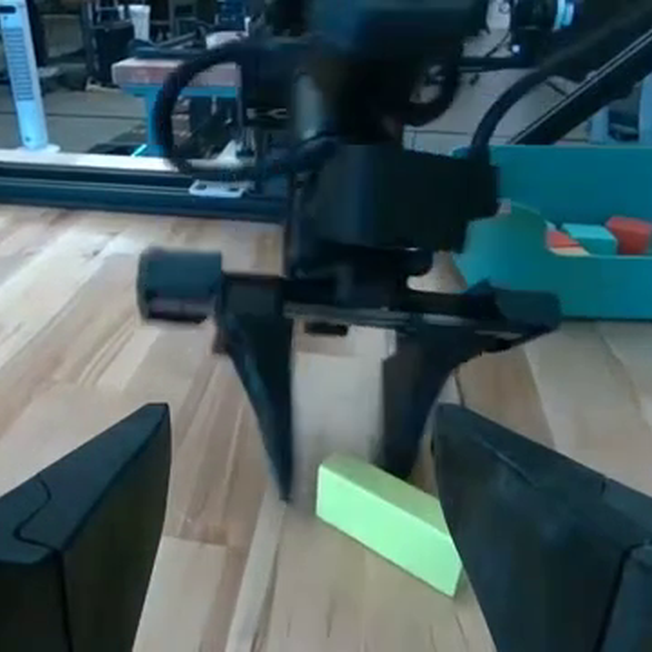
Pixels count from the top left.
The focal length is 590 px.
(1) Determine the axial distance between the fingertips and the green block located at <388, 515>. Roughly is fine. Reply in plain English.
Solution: Ignoring sideways offset, the green block located at <388, 515> is ahead of the fingertips along the gripper's axis by 8 centimeters.
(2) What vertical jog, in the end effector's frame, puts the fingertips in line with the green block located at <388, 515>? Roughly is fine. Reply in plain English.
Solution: The gripper's vertical error to the green block located at <388, 515>, expressed in its own frame, is 8 centimeters down.
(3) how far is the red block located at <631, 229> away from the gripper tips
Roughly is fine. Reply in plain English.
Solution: The Euclidean distance from the gripper fingertips to the red block located at <631, 229> is 42 centimeters.
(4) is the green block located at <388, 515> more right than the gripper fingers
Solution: yes
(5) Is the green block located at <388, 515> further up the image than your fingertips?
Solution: No.
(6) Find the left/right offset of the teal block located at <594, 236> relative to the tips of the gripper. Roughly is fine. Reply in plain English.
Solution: Measured sideways from the fingers, the position of the teal block located at <594, 236> is 23 centimeters right.
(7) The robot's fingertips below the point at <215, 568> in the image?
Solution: No.
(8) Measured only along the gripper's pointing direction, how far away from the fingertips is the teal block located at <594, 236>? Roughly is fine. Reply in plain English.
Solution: Projected onto the approach axis, the distance from the fingertips to the teal block located at <594, 236> comes to 32 centimeters.
